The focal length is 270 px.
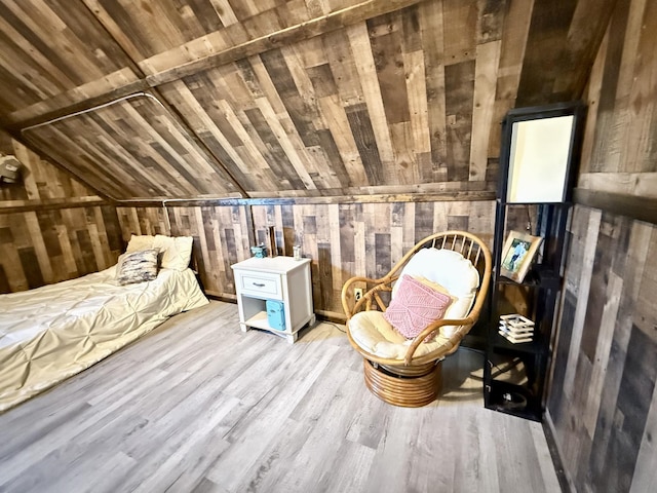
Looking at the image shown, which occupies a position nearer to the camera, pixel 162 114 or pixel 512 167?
pixel 512 167

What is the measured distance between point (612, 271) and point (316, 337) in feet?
6.61

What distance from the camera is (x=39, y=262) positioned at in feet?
10.0

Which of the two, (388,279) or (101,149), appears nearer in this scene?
(388,279)

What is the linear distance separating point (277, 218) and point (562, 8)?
2325 mm

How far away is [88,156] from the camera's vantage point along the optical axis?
291 cm

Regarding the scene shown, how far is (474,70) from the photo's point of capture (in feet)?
4.40

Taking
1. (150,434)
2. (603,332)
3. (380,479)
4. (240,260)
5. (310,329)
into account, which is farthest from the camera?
(240,260)

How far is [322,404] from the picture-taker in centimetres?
170

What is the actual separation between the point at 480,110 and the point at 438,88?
0.90 ft

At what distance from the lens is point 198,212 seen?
321 centimetres

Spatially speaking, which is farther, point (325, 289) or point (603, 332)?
point (325, 289)

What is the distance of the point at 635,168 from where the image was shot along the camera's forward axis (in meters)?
0.88

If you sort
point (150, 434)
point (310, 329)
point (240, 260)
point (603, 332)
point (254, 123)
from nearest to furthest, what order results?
point (603, 332)
point (150, 434)
point (254, 123)
point (310, 329)
point (240, 260)

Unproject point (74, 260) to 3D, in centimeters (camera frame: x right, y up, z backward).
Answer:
(-318, -17, -337)

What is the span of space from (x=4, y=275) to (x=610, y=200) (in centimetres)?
481

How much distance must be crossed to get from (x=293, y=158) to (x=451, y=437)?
2.09 meters

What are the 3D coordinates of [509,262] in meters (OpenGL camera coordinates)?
(1.07, -0.09, -1.59)

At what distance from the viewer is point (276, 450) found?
55.8 inches

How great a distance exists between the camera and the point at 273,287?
233 cm

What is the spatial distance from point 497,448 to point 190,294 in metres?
3.13

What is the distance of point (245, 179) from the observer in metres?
2.58

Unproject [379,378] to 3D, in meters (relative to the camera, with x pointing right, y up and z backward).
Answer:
(0.32, -0.83, -1.69)
